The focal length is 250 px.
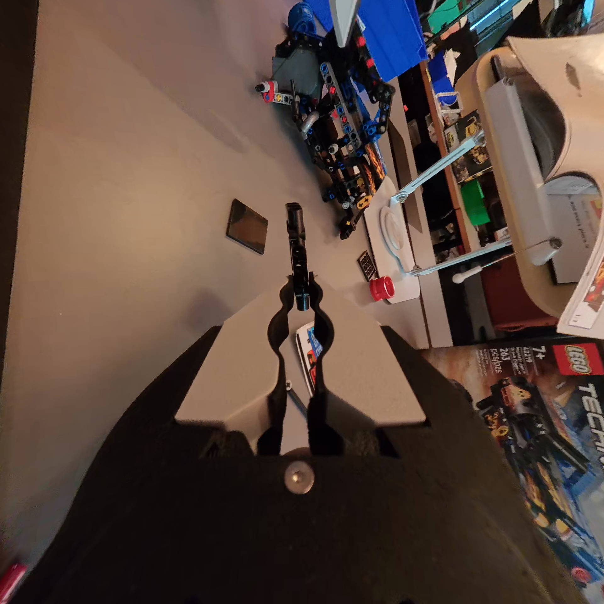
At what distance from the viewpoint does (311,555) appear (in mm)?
40

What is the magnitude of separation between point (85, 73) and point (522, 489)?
0.470 m

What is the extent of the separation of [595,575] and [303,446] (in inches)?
10.94

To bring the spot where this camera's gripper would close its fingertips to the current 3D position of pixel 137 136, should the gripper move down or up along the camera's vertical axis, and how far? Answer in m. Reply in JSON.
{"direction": "up", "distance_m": 0.081}

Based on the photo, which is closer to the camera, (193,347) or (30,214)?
(193,347)

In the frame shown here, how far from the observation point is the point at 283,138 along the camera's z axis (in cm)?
25.5

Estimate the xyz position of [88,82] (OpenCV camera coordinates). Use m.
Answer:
(-0.113, -0.116, 0.133)

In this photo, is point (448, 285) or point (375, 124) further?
point (448, 285)

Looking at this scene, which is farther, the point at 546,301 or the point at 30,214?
the point at 546,301

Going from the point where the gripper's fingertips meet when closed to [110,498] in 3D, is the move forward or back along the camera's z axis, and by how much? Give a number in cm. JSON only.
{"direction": "back", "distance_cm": 10.3}

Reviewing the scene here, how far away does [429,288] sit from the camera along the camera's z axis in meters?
0.529

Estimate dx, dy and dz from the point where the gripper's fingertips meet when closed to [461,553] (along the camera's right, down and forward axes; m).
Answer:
(0.025, 0.055, -0.112)

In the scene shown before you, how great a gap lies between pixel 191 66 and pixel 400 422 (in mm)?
260

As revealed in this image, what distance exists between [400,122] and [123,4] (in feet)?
2.169

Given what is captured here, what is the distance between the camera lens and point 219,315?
0.535ft

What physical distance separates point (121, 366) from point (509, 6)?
6968mm

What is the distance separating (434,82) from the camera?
181.4cm

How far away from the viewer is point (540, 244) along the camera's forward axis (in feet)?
0.829

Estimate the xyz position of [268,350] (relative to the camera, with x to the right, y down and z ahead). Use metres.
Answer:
(-0.011, 0.016, 0.083)

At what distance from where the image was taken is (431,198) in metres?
1.911

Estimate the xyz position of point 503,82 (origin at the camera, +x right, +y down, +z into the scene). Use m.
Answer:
(0.224, -0.244, 0.282)

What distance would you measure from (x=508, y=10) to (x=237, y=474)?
6965 mm

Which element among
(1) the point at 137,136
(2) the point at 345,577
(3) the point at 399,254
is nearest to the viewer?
(2) the point at 345,577

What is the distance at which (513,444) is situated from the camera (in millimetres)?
266

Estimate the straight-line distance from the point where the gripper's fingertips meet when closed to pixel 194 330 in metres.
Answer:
0.072

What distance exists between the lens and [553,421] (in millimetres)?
249

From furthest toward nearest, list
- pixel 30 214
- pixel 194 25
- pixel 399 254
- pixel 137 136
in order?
pixel 399 254 > pixel 194 25 > pixel 137 136 > pixel 30 214
